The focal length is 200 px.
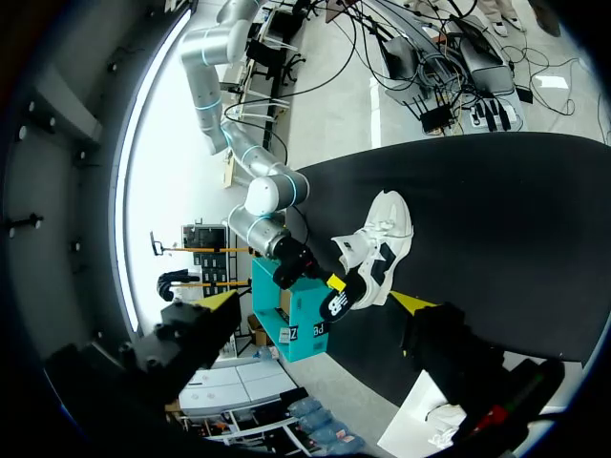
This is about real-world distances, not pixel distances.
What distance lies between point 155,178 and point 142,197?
36.7cm

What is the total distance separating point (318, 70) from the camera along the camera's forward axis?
2122 mm

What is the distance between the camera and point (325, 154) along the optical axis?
79.15 inches

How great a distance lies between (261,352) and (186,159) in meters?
3.364

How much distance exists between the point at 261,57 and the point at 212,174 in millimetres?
2026

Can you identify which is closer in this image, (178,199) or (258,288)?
(258,288)

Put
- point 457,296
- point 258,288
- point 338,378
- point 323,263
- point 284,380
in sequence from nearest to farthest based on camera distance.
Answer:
point 457,296, point 323,263, point 258,288, point 338,378, point 284,380

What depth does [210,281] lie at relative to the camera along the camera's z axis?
2642 mm

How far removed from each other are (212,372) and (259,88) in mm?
5035

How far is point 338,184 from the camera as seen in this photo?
629mm

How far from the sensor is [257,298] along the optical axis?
35.76 inches

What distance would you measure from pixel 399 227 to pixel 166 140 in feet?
11.479

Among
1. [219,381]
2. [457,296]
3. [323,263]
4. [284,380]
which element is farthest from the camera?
[284,380]

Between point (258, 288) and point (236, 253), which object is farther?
point (236, 253)

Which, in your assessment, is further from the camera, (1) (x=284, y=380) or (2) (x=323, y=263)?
(1) (x=284, y=380)

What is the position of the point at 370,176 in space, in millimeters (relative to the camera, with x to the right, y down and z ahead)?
(162, -127, 512)

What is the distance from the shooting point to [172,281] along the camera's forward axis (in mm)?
2154

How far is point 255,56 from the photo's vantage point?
2.101m

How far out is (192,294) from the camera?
8.623ft

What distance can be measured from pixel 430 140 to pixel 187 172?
3298 mm

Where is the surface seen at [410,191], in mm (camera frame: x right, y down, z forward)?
(225, -75, 410)

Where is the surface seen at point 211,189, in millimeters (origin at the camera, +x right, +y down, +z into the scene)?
(-1598, -567, 2951)

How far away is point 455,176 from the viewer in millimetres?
312
